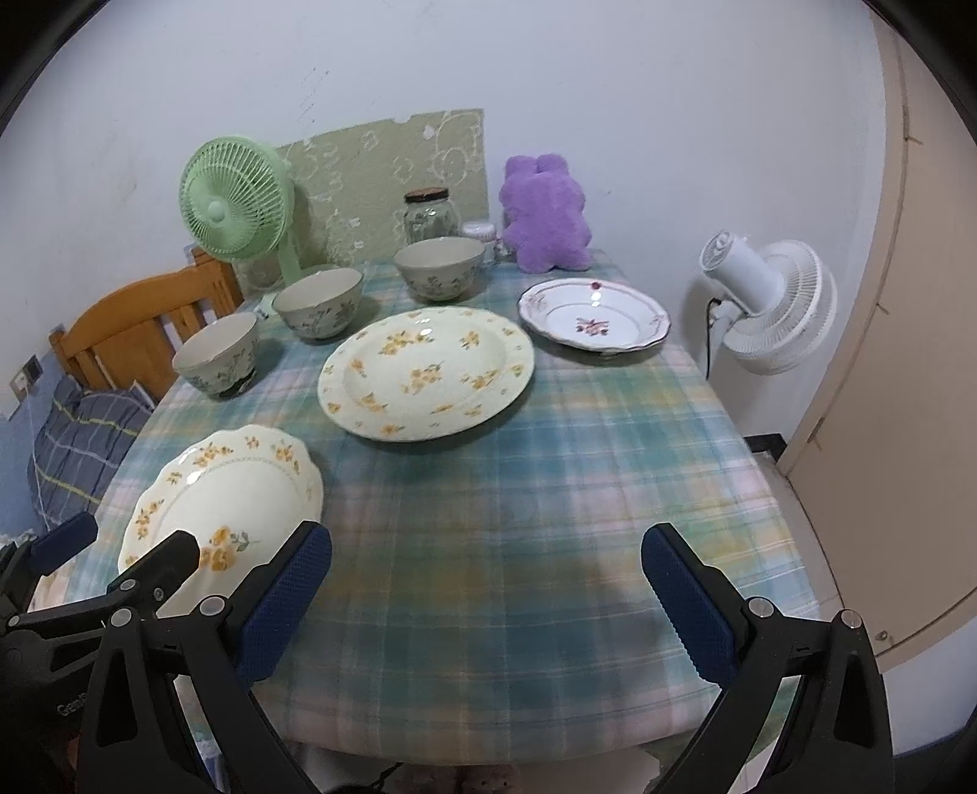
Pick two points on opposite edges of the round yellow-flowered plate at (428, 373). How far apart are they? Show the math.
Real size ≈ 20.5 cm
Opposite edges: (318, 399), (534, 349)
Apparent size = √((534 − 318)² + (399 − 349)²) = 222 px
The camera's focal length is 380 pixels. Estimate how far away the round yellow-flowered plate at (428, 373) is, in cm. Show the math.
Distance from the camera = focal length × real size / apparent size = 380 × 20.5 / 222 = 35.1 cm
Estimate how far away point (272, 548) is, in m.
0.235
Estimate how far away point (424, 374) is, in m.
0.376
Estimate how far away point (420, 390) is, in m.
0.358
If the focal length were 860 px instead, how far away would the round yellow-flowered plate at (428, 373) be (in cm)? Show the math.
Distance from the camera = focal length × real size / apparent size = 860 × 20.5 / 222 = 79.4 cm
